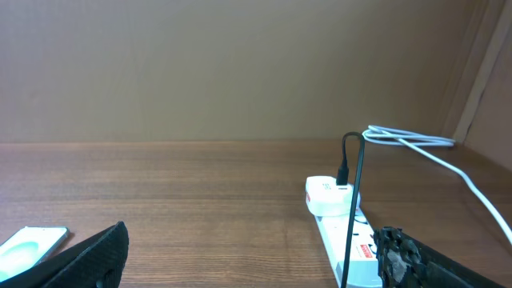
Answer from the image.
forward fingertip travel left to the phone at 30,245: 6.6 inches
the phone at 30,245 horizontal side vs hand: Left
